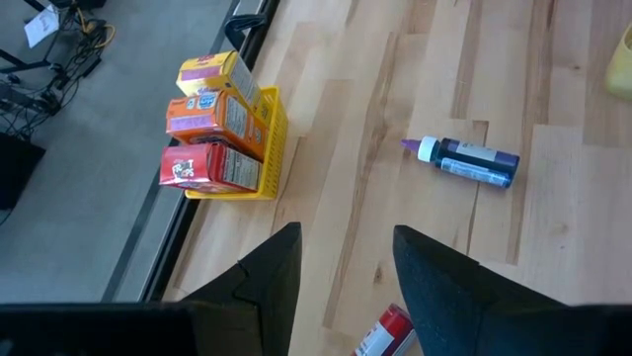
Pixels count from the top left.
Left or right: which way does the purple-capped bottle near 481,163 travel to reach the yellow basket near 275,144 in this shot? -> left
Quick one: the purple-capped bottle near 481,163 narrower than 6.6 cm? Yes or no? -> Yes
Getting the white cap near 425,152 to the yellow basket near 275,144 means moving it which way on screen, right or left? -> left
